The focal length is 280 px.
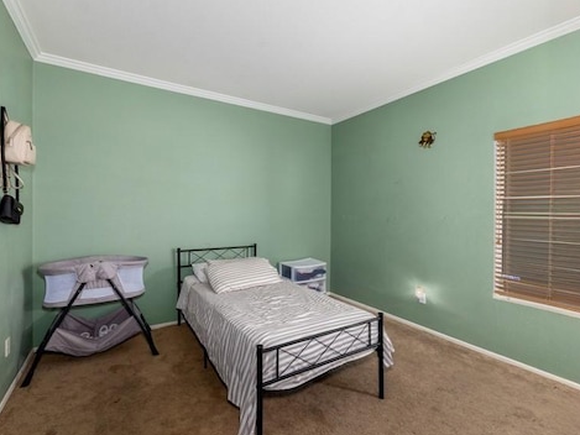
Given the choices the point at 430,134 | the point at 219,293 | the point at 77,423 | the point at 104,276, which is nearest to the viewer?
the point at 77,423

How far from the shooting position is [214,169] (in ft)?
11.3

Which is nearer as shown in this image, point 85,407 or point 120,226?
point 85,407

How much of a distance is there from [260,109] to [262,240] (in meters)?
1.79

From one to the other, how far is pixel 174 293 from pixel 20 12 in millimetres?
2798

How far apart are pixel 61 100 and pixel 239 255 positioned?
2.51 metres

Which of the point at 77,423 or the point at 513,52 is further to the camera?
the point at 513,52

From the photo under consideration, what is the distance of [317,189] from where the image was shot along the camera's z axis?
14.5 ft

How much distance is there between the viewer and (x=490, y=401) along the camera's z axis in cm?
216

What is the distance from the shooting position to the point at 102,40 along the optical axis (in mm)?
2259

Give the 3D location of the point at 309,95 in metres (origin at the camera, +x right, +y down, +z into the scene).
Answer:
(0.22, -1.54, 3.56)

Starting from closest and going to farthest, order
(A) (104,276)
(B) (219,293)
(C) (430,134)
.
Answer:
(A) (104,276)
(B) (219,293)
(C) (430,134)

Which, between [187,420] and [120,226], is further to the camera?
[120,226]

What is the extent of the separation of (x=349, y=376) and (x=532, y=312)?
1.63 metres

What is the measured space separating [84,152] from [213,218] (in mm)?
1504

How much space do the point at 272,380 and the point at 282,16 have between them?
248cm

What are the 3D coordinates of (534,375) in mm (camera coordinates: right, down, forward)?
(1971, 1282, 2512)

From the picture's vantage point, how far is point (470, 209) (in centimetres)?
292

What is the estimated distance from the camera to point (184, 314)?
9.76 ft

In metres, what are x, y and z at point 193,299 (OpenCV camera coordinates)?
(-0.97, 0.80, 2.72)

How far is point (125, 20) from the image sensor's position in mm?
2031

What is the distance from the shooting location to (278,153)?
399cm

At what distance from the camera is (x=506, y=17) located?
2209mm
